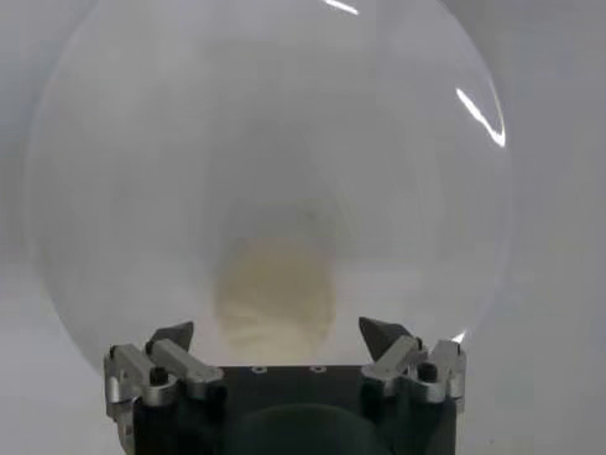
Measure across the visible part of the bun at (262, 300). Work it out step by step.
Physical size ≈ 8.3 cm
Edge pixels: (215, 300), (334, 300)
Apparent size = 334 − 215 = 119 px
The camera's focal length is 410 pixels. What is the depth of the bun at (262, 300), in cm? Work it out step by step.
Depth = focal length × physical size ÷ apparent size = 410 × 8.3 ÷ 119 = 28.6 cm
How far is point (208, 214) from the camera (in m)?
0.260
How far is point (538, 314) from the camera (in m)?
0.334
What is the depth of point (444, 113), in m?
0.276
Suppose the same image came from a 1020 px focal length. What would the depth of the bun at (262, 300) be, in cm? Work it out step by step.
Depth = focal length × physical size ÷ apparent size = 1020 × 8.3 ÷ 119 = 71.1 cm
